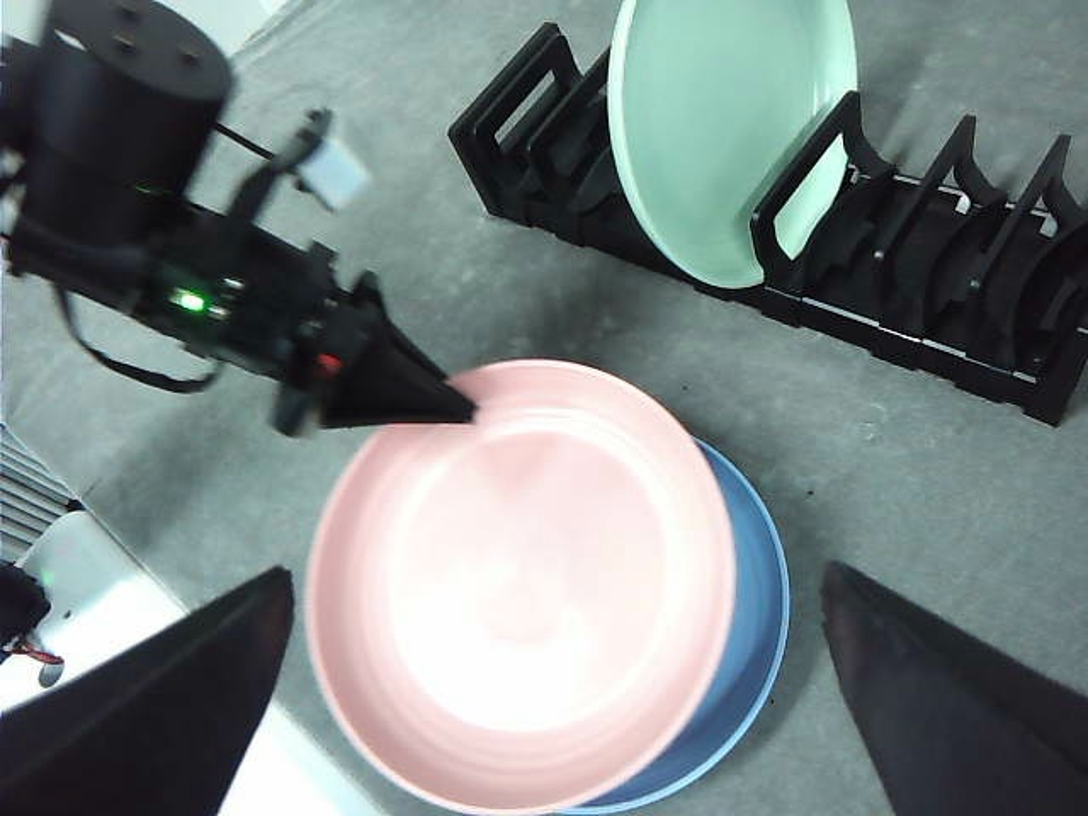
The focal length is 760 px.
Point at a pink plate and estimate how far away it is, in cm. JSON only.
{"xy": [529, 595], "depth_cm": 36.6}
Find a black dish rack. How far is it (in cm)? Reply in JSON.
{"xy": [952, 255], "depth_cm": 42.2}
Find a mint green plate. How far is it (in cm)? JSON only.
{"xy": [731, 138], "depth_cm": 44.2}
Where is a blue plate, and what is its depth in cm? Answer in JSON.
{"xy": [757, 595], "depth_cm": 36.8}
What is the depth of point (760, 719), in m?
0.355
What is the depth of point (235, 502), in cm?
51.7
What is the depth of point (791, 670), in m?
0.361
